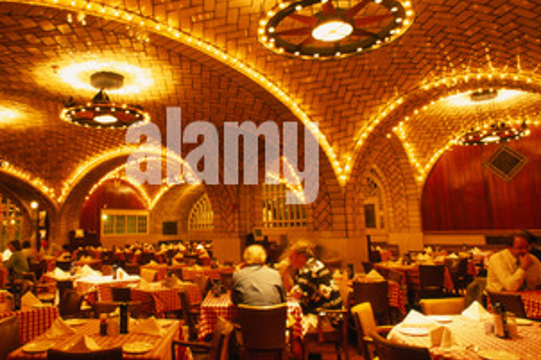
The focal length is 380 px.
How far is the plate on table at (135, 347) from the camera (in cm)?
262.1
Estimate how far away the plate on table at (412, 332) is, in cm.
279.1
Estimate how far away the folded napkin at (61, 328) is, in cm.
306.6
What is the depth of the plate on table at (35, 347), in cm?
270.3
